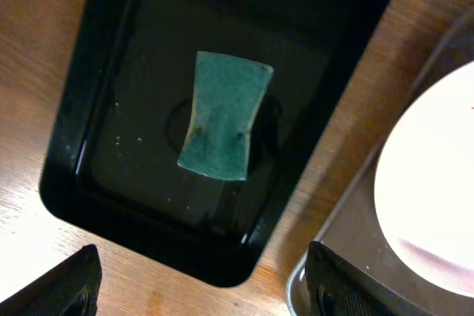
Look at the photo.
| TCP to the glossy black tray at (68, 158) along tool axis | 15.6 cm. |
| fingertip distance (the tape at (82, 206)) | Not in the image. |
